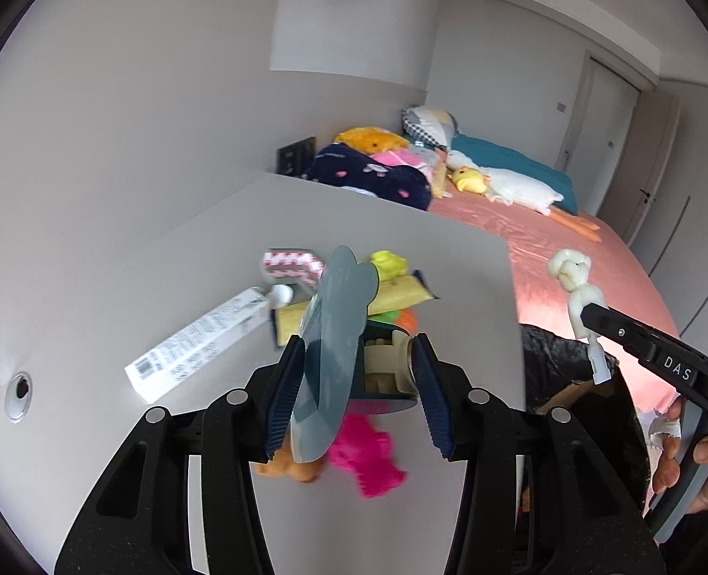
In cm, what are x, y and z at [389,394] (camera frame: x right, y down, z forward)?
(1.4, 4.3, 10.7)

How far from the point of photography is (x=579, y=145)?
2674 millimetres

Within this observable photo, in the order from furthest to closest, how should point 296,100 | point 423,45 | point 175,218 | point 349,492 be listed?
point 423,45, point 296,100, point 175,218, point 349,492

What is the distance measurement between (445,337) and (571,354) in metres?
0.338

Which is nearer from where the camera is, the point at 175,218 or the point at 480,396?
the point at 480,396

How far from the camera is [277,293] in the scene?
0.279m

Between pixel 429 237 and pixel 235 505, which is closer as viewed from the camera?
pixel 235 505

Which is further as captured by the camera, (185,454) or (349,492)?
(349,492)

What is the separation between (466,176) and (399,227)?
1.195m

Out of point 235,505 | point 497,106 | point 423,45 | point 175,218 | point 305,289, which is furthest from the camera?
point 497,106

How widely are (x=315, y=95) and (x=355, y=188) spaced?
0.964 ft

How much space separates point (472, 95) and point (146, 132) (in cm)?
294.2

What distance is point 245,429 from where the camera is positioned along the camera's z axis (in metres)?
0.068

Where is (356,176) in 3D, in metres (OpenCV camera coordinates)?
(0.005, -0.244, 0.591)

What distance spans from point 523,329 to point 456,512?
1.156ft

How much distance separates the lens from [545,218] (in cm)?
134.5

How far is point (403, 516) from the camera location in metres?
0.146

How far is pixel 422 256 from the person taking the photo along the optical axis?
373mm

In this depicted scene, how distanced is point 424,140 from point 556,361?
166.4cm

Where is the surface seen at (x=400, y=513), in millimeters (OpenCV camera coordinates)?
(30, 157, 148)

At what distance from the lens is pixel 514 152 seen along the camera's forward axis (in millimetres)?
1641

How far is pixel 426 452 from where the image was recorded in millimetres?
185

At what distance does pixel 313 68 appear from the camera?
52.5cm
